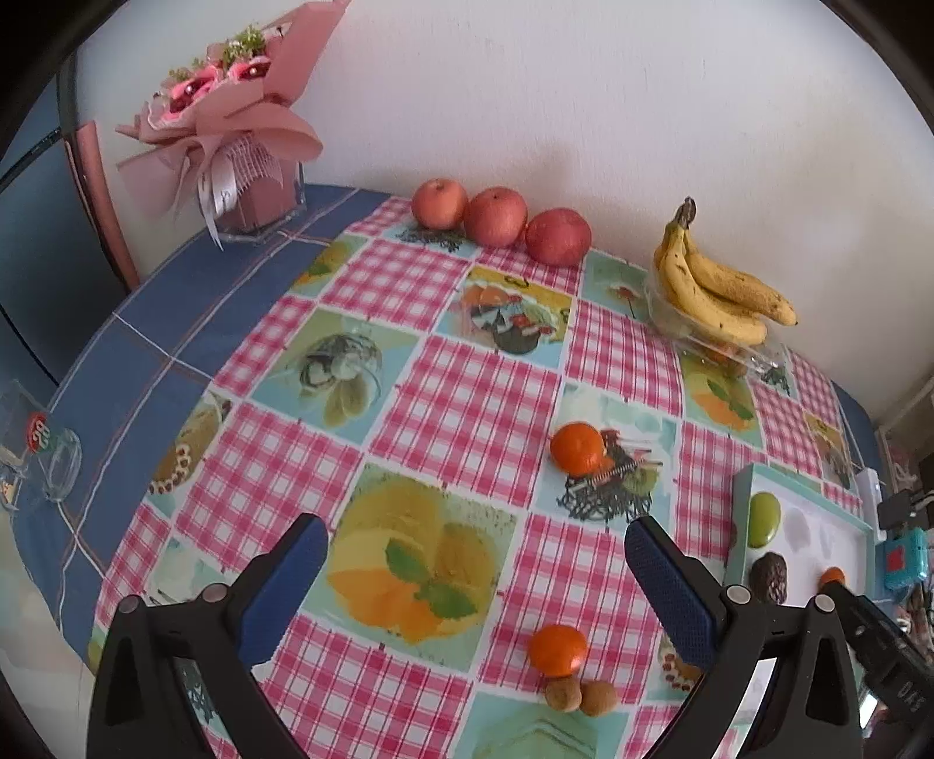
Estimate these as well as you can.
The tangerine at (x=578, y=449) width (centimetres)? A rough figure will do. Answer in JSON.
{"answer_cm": 4}

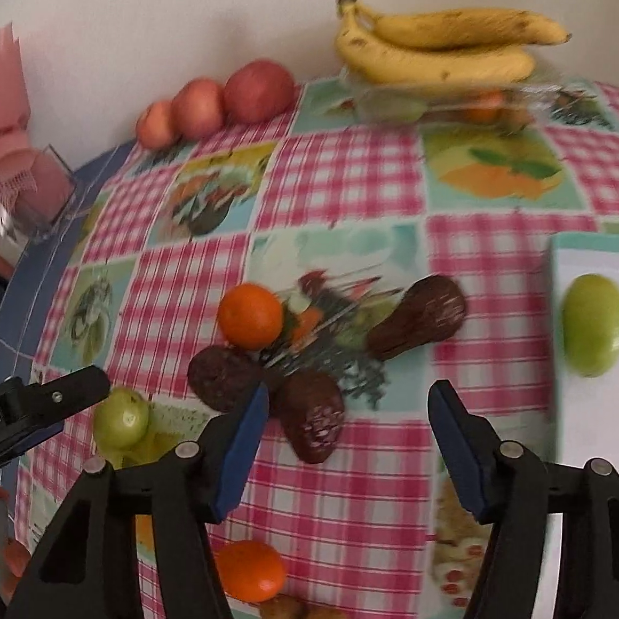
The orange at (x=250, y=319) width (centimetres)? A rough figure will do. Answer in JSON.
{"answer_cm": 4}

